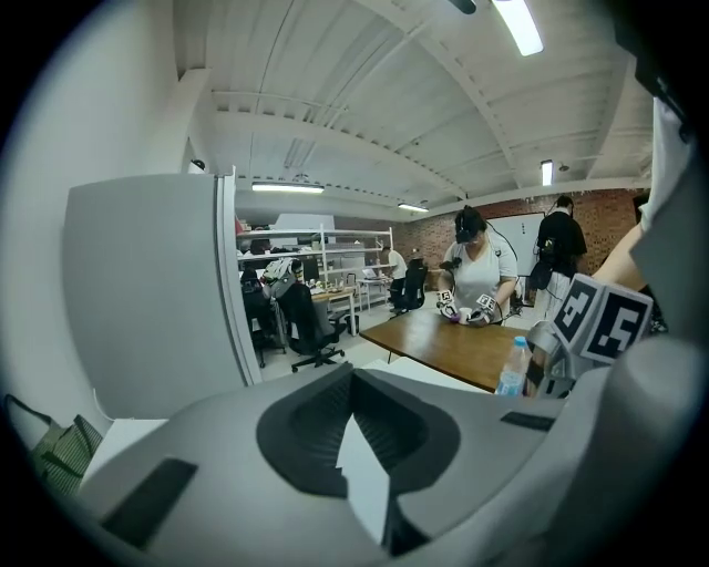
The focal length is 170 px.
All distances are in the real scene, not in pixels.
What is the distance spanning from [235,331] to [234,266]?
27.5 cm

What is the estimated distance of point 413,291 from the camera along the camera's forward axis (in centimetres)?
381.5

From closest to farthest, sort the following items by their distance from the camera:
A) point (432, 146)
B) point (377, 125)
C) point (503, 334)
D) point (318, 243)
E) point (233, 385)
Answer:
point (233, 385), point (503, 334), point (377, 125), point (432, 146), point (318, 243)

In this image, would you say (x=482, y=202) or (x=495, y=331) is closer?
(x=495, y=331)

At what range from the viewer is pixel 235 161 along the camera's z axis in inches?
106.68

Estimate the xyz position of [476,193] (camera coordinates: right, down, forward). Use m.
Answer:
(4.586, -3.257, 5.051)

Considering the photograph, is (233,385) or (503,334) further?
(503,334)

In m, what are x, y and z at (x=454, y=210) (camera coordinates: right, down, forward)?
(3.743, -2.581, 5.472)

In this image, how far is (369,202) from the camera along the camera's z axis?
5789mm

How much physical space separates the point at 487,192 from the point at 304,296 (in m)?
7.242

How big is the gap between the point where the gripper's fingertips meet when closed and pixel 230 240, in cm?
72.0

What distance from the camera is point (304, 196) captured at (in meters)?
4.746

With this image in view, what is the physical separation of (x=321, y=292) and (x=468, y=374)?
2.942 meters

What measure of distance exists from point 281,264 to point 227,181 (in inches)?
51.86

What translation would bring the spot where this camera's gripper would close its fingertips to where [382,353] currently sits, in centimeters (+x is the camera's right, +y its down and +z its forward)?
(45.7, 119.9, 253.5)

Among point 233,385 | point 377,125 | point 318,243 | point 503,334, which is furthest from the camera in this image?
point 318,243

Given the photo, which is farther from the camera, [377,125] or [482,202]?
[482,202]

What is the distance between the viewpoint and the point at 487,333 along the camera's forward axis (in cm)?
93.9

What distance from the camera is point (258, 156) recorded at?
2788 mm

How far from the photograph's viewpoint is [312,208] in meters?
4.967

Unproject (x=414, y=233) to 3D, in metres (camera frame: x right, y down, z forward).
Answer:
(2.481, -1.931, 6.571)

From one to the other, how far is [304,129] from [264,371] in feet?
12.927

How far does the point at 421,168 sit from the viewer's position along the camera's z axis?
3.717 meters

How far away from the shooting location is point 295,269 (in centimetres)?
189.9

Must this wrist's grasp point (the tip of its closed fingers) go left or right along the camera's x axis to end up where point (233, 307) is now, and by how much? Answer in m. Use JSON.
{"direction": "left", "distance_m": 0.507}

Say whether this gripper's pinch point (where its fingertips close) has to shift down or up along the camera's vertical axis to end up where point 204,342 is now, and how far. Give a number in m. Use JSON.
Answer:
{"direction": "down", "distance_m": 0.209}

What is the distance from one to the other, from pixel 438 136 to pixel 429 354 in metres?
3.893
